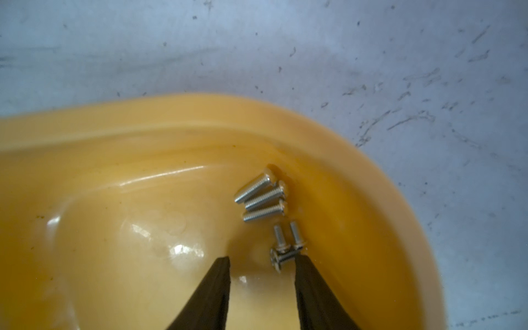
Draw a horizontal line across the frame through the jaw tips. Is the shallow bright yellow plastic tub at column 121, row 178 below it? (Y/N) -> N
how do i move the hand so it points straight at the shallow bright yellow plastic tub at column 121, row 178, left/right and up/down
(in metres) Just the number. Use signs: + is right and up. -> -0.071, 0.039
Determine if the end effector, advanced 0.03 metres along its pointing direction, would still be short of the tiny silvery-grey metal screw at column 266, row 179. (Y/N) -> N
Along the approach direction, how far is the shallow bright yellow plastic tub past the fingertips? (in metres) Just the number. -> 0.018
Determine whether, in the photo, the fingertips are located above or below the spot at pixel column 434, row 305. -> above
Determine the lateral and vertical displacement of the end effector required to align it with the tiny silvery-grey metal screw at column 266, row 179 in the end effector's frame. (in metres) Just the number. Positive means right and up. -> 0.002, 0.038
